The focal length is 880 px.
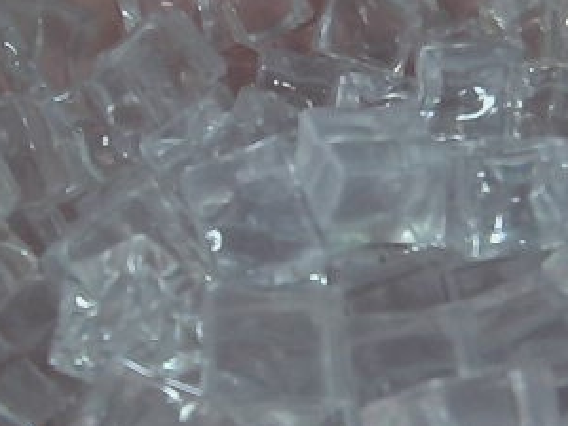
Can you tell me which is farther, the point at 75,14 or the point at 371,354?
the point at 75,14

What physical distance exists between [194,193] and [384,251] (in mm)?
37

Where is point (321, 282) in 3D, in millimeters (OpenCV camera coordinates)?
(7, 13, 160)

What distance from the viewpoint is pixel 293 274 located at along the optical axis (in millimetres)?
160

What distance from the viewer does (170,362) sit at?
0.144 metres

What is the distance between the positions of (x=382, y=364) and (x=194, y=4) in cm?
12.0

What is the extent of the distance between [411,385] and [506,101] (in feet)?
0.272

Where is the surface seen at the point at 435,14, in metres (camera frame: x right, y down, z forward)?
(0.040, -0.052, 0.231)

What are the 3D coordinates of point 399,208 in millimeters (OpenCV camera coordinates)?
(22, -1, 167)

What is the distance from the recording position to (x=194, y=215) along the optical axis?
0.163 m

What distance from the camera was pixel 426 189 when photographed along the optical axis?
0.168 metres

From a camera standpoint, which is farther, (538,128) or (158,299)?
(538,128)

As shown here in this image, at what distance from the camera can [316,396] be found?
141 mm

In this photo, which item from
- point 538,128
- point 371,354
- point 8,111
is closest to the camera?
point 371,354

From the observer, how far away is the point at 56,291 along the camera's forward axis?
15.1 cm

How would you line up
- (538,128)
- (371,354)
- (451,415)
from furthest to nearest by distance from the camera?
1. (538,128)
2. (371,354)
3. (451,415)

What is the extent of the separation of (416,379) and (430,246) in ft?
0.096

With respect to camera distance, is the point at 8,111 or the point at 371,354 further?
the point at 8,111

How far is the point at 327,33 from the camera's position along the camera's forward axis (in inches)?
8.96

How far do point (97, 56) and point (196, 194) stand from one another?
0.057 metres

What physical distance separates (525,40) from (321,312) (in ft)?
0.326

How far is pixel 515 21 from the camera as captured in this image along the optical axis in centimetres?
21.5

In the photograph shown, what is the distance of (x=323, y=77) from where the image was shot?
222 millimetres
